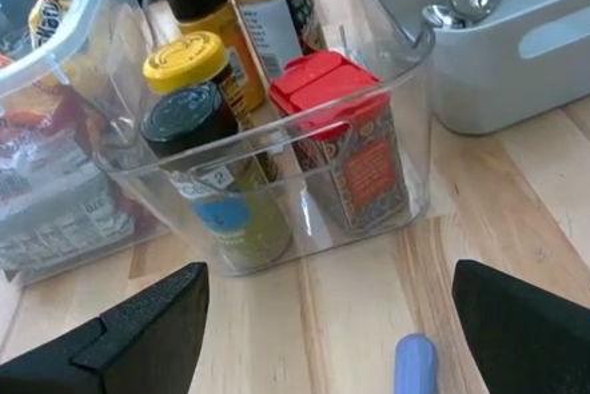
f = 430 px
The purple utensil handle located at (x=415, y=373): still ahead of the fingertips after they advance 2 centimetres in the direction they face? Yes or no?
yes
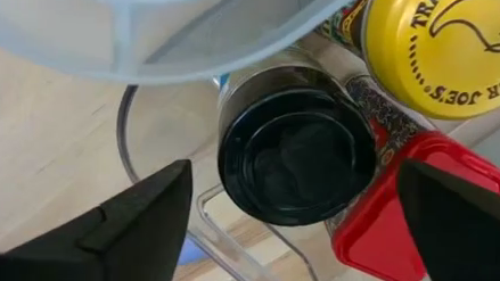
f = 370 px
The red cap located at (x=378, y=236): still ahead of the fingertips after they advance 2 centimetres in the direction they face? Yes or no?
yes
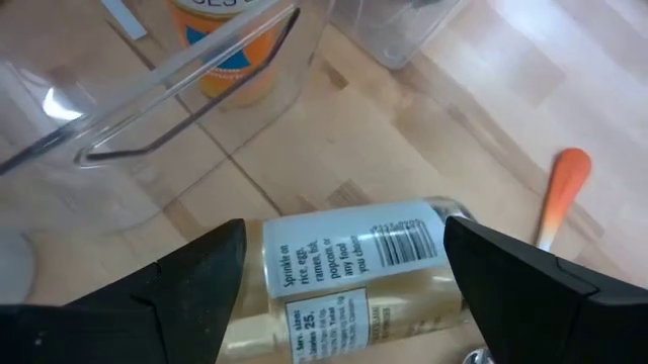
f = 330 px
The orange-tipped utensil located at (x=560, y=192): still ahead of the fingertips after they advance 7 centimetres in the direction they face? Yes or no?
yes
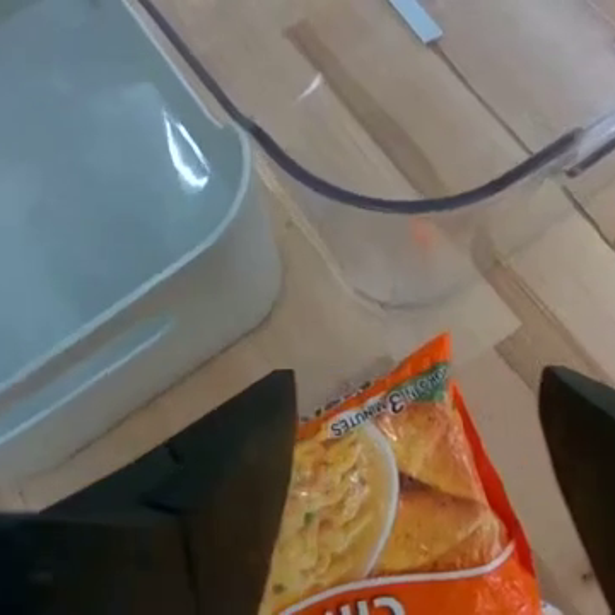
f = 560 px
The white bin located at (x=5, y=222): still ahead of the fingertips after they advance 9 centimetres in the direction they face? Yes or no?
yes
